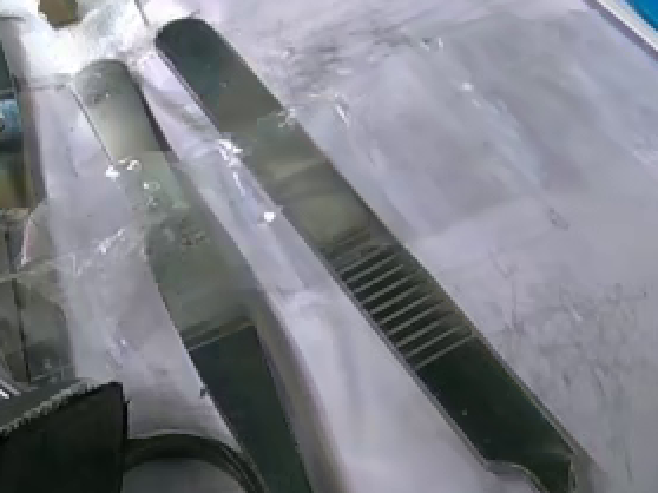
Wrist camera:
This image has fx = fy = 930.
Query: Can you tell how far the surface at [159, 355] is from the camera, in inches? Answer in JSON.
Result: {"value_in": 4.4}
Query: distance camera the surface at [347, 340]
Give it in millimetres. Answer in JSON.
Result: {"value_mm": 112}
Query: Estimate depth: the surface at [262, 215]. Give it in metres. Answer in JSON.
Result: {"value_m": 0.127}
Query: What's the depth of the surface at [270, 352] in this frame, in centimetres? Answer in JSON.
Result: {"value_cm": 11.1}
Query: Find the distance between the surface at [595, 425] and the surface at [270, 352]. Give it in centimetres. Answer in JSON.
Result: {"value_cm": 3.9}
